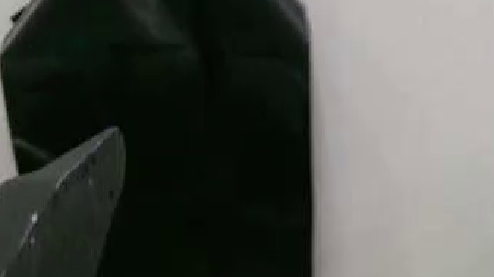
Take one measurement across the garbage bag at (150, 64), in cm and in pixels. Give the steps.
Actual size ≈ 29.6 cm
Edge pixels: (2, 67), (308, 61)
Size in pixels = √((308 − 2)² + (67 − 61)²) = 306 px
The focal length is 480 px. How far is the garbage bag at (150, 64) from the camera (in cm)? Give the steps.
Distance = focal length × actual size / size in pixels = 480 × 29.6 / 306 = 46.4 cm
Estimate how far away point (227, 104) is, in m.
0.463
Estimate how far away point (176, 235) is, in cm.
50.9
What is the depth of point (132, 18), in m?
0.456
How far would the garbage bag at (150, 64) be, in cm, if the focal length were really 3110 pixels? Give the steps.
Distance = focal length × actual size / size in pixels = 3110 × 29.6 / 306 = 300.8 cm
